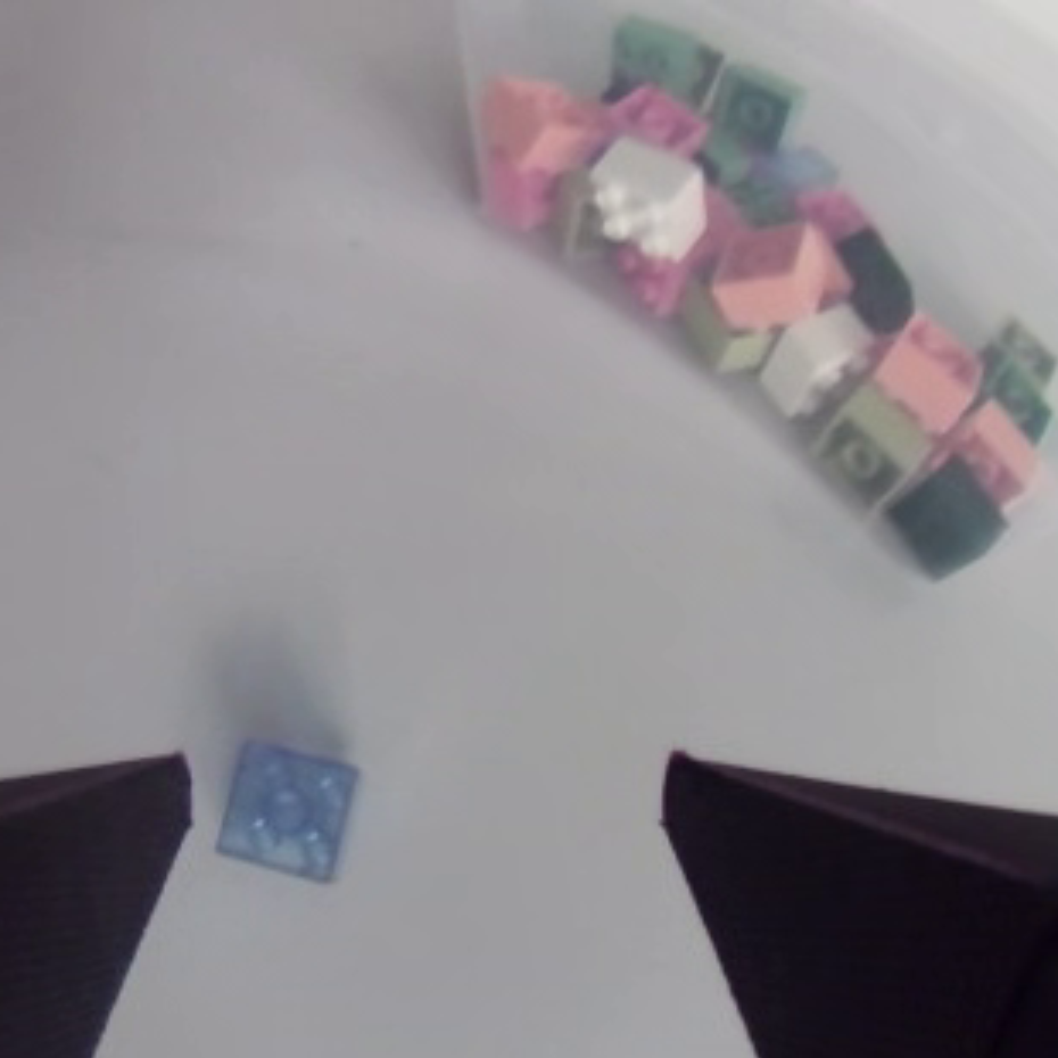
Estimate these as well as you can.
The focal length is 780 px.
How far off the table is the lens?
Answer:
0.222 m
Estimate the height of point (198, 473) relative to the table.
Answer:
0.000 m
